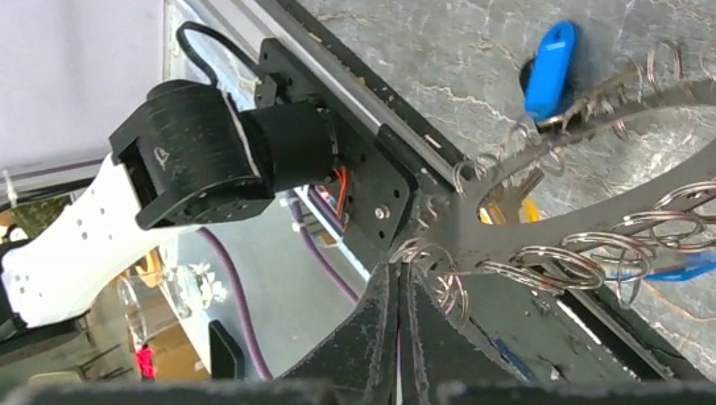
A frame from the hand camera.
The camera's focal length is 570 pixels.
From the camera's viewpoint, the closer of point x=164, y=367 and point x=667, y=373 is point x=667, y=373.
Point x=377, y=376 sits 78 mm from the camera.
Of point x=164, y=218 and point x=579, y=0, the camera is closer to point x=579, y=0.
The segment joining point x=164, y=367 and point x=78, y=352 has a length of 3352 mm.
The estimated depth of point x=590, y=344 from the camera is 300 mm.
